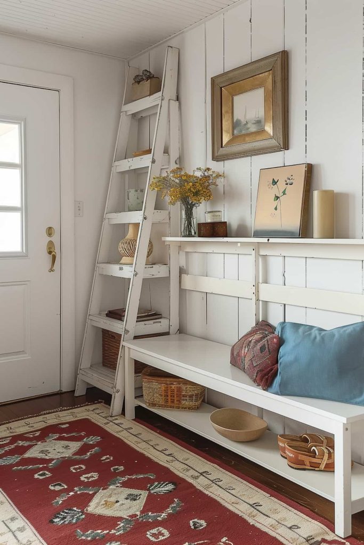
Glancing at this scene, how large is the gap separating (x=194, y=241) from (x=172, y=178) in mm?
405

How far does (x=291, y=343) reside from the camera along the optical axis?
212 centimetres

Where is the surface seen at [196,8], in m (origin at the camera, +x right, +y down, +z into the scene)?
(0.08, -1.44, 2.87)

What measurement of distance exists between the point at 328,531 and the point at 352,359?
613mm

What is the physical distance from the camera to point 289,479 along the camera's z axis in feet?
7.14

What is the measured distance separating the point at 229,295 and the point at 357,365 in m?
1.03

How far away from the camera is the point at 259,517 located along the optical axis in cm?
196

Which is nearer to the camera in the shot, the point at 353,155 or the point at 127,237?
the point at 353,155

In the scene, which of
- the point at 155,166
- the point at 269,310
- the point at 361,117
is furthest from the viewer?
the point at 155,166

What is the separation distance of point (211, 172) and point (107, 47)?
121 cm

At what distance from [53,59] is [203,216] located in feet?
4.82

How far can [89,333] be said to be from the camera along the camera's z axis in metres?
3.51

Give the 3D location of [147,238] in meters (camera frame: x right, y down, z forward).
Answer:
(-0.20, -0.20, 3.11)

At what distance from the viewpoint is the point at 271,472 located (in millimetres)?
2330

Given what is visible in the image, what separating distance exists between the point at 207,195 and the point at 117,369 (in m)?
1.13

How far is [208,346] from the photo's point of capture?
9.45 ft

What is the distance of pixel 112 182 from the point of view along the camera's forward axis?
3.58 metres

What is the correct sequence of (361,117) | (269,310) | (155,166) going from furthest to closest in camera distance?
(155,166) → (269,310) → (361,117)

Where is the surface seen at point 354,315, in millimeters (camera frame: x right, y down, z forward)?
(731, 185, 2236)

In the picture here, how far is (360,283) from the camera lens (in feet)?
7.24

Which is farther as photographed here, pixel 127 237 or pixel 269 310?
pixel 127 237

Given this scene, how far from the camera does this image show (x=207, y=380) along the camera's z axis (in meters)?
2.40

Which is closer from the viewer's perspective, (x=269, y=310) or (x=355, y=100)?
(x=355, y=100)
